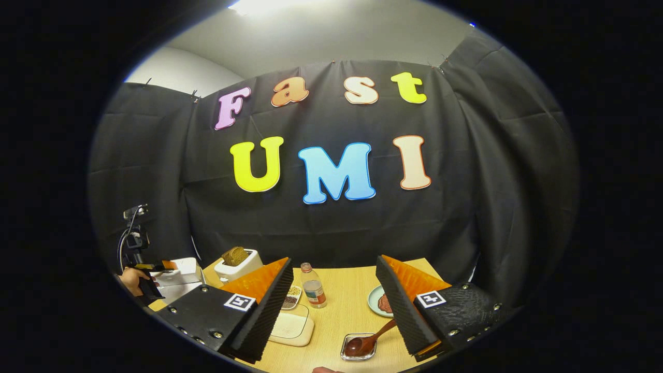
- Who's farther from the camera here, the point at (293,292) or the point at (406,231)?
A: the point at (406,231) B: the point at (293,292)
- A
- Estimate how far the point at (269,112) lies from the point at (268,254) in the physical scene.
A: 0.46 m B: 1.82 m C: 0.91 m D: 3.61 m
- C
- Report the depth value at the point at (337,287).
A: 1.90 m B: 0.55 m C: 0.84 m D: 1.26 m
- B
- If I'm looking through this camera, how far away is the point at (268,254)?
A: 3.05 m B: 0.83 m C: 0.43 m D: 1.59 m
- B
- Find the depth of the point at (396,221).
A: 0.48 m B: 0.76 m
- B
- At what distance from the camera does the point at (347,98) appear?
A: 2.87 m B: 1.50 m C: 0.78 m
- C
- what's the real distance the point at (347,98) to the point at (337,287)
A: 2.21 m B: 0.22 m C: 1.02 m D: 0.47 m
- C
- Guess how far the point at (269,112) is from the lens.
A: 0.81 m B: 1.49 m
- A
